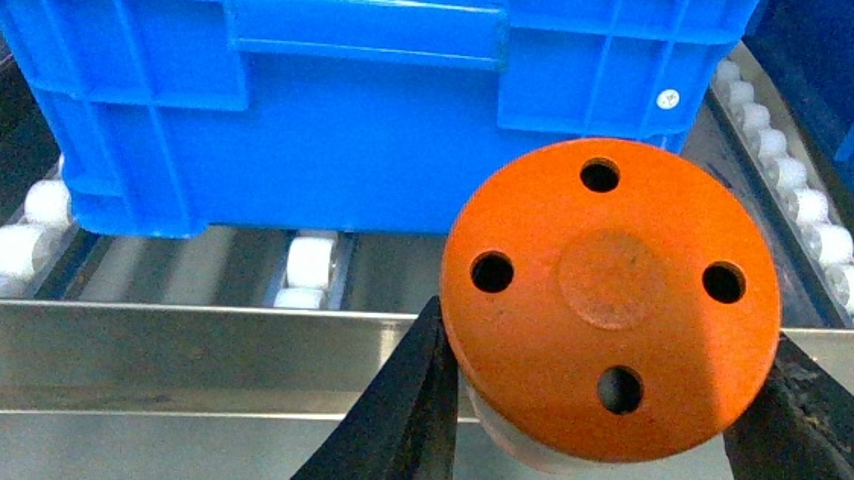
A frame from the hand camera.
Measure the width of the orange cap at (608, 296) from the image. Report lengths in m.
Answer:
0.041
I'd like the distance from the camera to the orange cap at (608, 296). Report lengths in m.
Answer:
0.072
